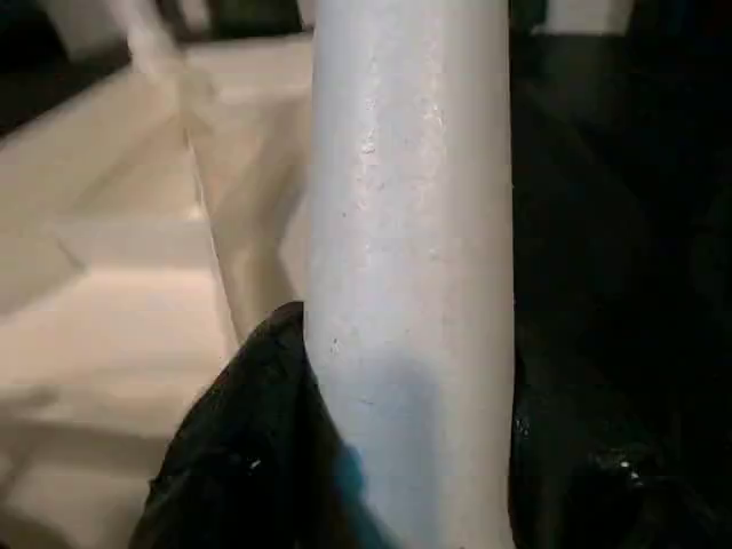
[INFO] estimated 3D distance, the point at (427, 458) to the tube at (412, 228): 4 centimeters
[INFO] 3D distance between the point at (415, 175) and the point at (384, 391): 4 centimeters
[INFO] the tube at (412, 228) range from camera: 8 centimeters
